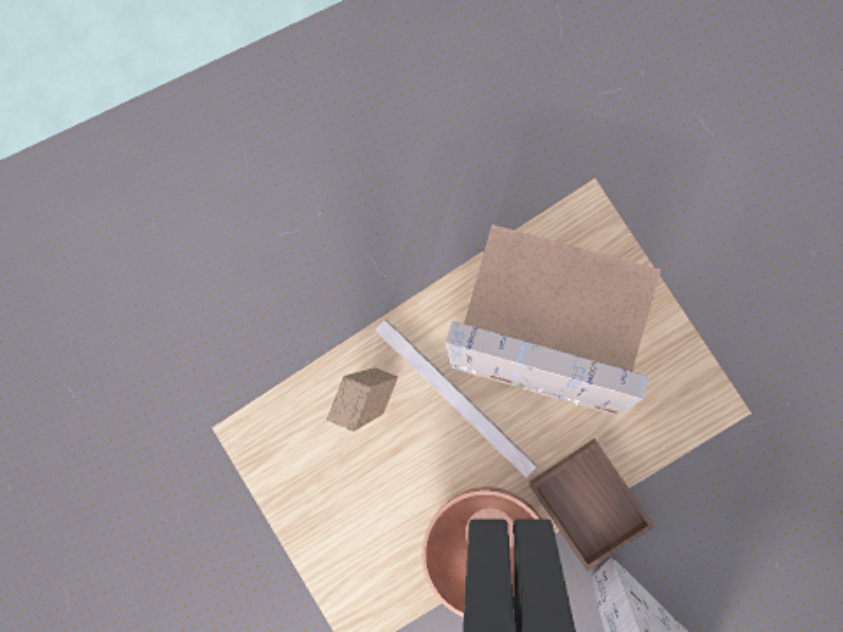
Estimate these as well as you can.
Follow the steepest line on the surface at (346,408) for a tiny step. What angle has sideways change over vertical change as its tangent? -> 90 deg
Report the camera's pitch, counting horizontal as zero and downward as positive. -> 79 deg
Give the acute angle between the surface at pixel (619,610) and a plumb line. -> 0 deg
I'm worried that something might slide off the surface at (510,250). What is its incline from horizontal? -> 0 deg
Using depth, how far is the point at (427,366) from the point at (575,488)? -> 15 cm
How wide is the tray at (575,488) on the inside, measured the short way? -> 5 cm
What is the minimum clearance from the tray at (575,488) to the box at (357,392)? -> 13 cm
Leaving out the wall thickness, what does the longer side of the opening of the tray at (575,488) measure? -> 7 cm
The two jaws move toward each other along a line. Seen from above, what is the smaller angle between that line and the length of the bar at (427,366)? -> 44 deg
